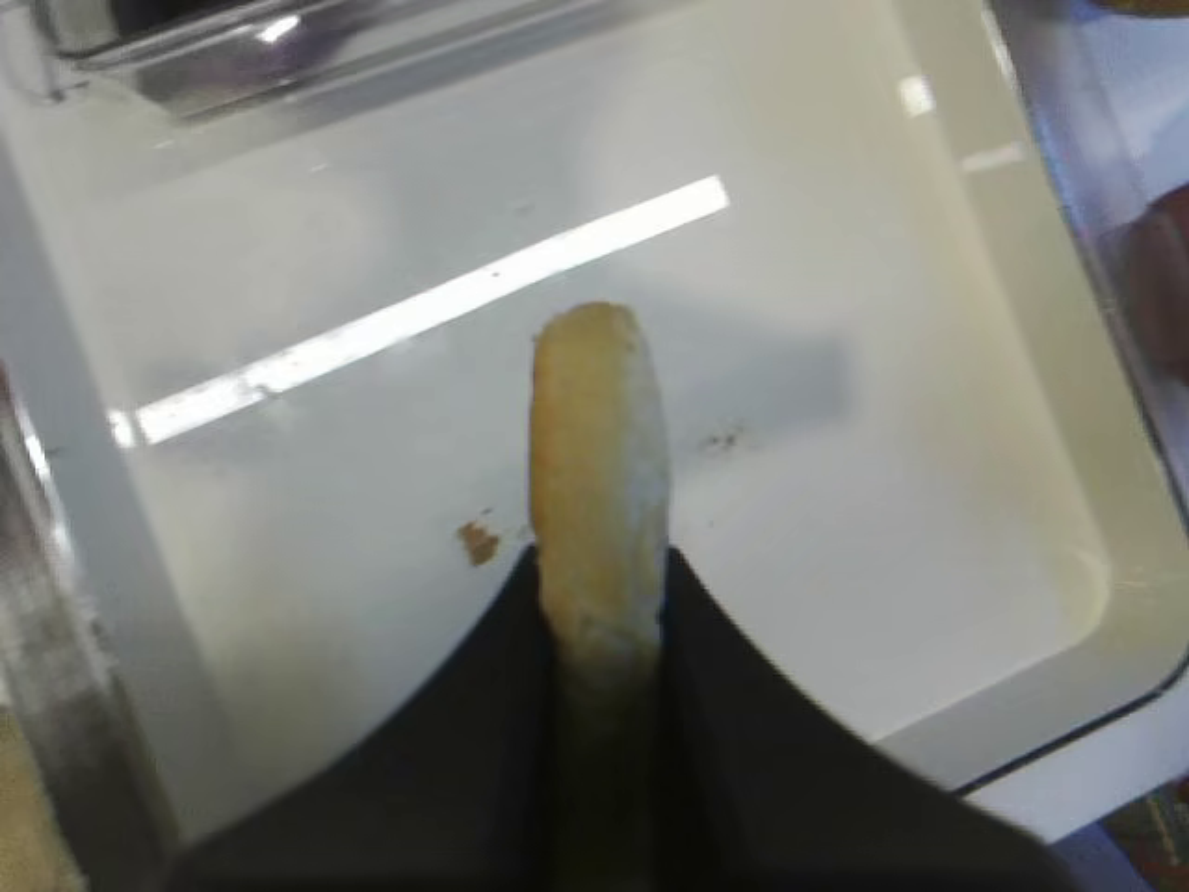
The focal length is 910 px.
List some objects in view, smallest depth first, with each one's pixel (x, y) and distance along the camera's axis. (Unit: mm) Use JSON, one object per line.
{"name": "clear plastic container", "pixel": [214, 60], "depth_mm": 217}
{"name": "white plastic tray", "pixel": [270, 363], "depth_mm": 237}
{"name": "clear plastic container", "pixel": [1106, 95], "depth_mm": 261}

